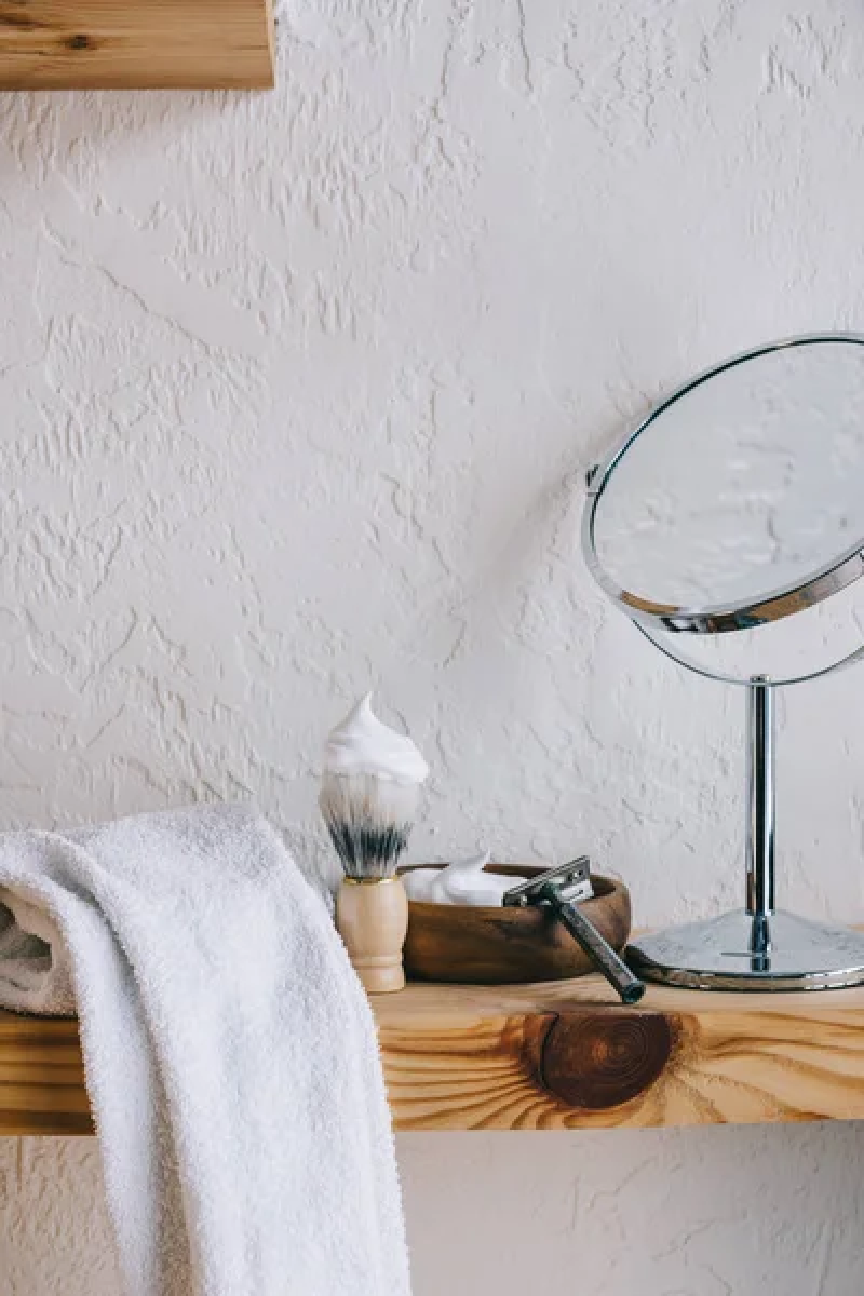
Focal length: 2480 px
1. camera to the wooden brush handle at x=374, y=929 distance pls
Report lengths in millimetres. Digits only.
1056
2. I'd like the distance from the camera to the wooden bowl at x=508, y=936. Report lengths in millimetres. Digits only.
1068
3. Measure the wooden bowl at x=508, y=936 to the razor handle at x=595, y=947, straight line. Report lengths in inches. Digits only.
1.7
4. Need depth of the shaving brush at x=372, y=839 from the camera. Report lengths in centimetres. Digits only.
105.0
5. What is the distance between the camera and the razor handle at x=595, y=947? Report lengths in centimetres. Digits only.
104.4
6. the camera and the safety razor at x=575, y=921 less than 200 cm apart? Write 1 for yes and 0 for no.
1
